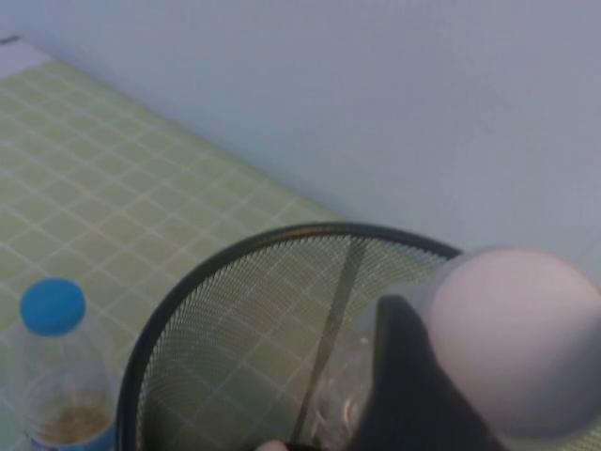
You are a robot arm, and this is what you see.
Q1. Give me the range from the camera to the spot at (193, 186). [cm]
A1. 74.1 centimetres.

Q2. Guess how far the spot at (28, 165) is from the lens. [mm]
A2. Roughly 715 millimetres.

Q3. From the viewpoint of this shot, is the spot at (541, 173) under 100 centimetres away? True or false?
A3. True

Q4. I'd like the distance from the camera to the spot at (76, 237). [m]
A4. Approximately 0.651 metres.

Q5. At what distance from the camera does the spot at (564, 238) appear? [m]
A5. 0.562 metres, roughly.

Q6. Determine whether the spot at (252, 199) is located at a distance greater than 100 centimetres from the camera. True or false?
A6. False

